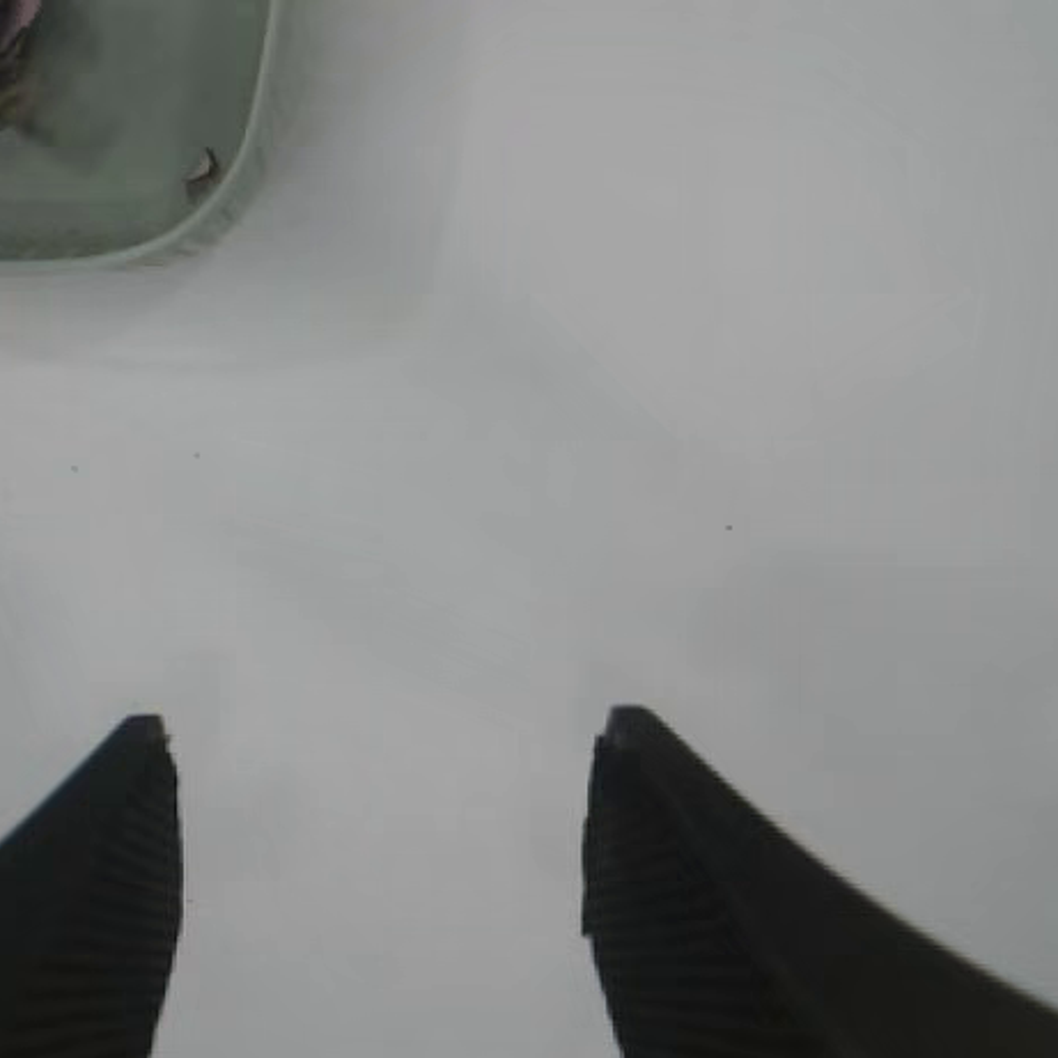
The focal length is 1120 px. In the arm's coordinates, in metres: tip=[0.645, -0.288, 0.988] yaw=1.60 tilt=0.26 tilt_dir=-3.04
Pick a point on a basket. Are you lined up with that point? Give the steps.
Basket: pixel (150, 81)
Going straight down, the gripper lands at: (378, 483)
Offset right in the picture ~ -0.061 m
Offset up in the picture ~ 0.108 m
Picture right, in the arm's axes = (cos(yaw), sin(yaw)) = (cos(1.60), sin(1.60)) = (-0.029, 1.000)
Picture up, in the arm's axes = (-sin(yaw), cos(yaw)) = (-1.000, -0.029)
Move = offset right * picture right + offset up * picture up = -0.061 * (-0.029, 1.000) + 0.108 * (-1.000, -0.029) = (-0.106, -0.064) m
Goal = tip + move = (0.645, -0.288) + (-0.106, -0.064) = (0.539, -0.352) m
Distance to move = sqrt((-0.106)**2 + (-0.064)**2) = 0.124 m
Lined up (within 0.02 m)? 0.124 >= 0.02, so no
